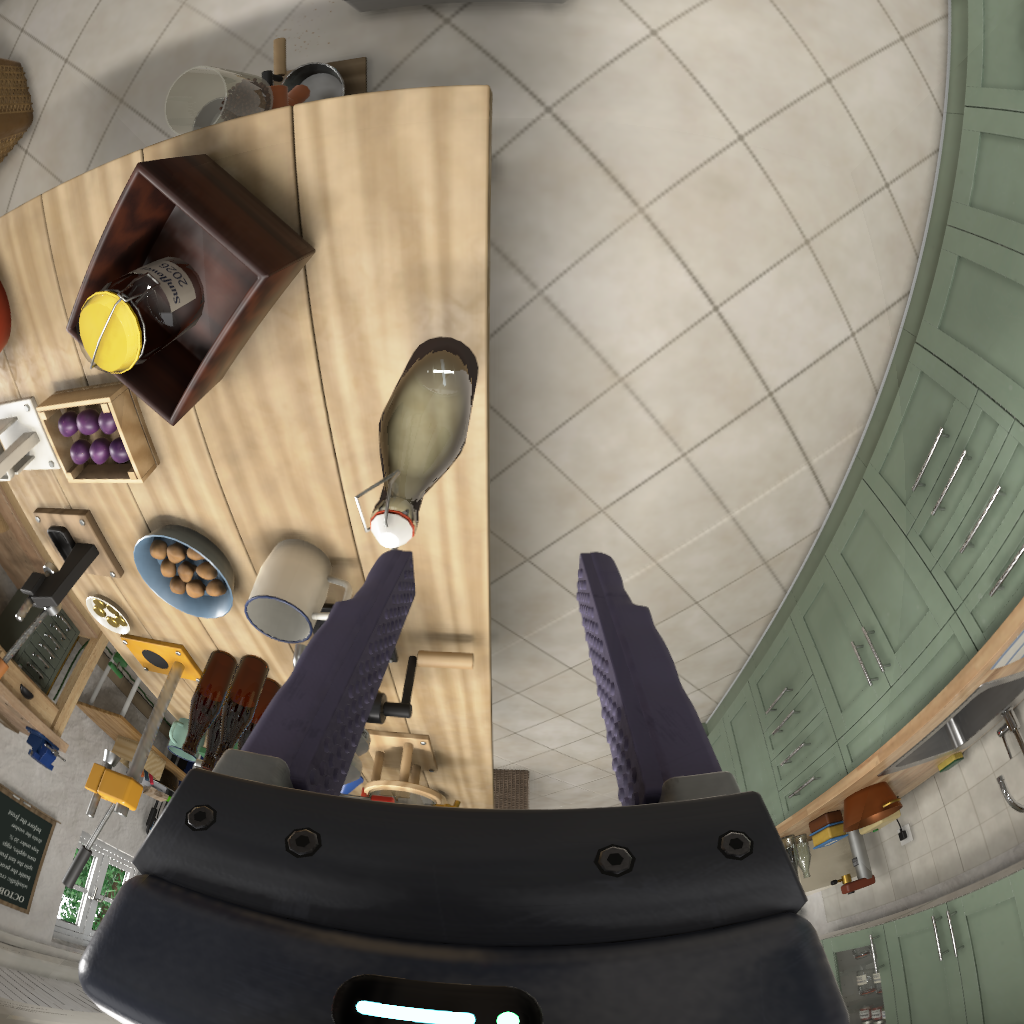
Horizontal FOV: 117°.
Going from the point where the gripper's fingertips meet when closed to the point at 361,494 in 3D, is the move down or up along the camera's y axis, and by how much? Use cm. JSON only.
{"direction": "up", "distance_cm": 3.2}

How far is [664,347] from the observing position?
1.278 meters

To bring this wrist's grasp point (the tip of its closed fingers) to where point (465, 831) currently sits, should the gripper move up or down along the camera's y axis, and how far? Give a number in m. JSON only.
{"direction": "down", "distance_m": 0.018}

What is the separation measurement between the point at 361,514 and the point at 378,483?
0.023m

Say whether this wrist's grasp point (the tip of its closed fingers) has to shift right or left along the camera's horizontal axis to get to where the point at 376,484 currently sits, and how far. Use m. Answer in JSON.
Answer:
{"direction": "left", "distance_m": 0.082}

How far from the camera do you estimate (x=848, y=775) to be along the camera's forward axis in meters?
1.179

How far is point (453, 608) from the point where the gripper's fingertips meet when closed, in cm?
59.5

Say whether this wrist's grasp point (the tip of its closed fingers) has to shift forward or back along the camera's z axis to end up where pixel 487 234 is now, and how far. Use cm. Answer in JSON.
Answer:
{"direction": "forward", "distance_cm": 24.8}

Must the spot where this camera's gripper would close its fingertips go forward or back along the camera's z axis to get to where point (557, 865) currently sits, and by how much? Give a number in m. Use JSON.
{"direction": "back", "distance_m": 0.120}

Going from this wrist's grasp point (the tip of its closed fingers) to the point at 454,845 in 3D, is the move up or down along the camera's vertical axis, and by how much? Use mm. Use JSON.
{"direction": "down", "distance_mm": 18}

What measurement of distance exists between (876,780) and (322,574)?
1.740 m

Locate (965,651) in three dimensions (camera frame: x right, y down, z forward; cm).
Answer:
(111.7, 34.4, 84.2)

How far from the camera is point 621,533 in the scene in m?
1.707

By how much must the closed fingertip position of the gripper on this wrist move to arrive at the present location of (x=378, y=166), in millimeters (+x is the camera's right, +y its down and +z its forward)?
(-116, -334, 202)

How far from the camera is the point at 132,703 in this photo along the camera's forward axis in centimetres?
273.0

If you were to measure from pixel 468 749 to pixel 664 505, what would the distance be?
100.3 cm

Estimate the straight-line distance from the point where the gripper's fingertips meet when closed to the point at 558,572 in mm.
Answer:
1688

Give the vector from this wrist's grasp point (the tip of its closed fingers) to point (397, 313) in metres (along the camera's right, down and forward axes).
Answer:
(-0.108, -0.218, 0.296)

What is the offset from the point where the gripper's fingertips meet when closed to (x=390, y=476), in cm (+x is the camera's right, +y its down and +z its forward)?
(-7.4, -4.4, 15.3)

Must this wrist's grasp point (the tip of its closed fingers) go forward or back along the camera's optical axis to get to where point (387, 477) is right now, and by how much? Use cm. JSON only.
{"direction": "forward", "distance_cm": 15.2}
